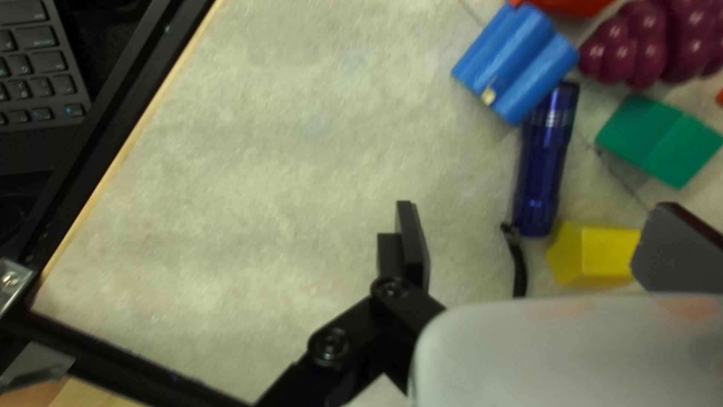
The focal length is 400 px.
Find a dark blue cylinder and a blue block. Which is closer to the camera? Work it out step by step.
Dark blue cylinder: at (551, 119), depth ≈ 20.5 cm
Blue block: at (518, 60), depth ≈ 17.7 cm
Compare the depths: 17.7 < 20.5
Closer to the camera: blue block
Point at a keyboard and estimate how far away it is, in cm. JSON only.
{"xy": [43, 92], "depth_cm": 34.6}
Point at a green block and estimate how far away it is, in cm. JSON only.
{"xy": [659, 137], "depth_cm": 19.8}
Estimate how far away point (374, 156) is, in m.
0.230
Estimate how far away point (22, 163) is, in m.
0.391
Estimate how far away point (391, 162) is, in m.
0.233
